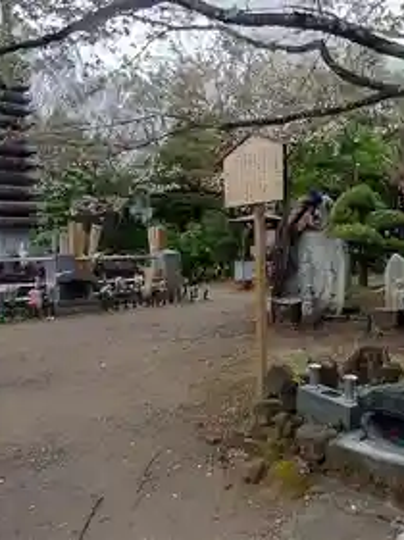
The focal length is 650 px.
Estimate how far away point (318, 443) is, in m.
4.549
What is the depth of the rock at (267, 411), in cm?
520.7
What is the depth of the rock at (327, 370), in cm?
515.2
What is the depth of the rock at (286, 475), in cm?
439.5
